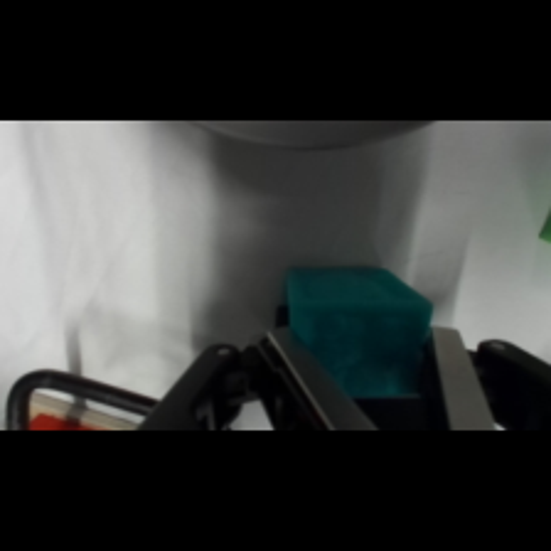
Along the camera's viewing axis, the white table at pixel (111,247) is 15.7 cm out.
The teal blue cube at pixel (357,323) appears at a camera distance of 11.1 cm.
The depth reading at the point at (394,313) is 11.0 cm.
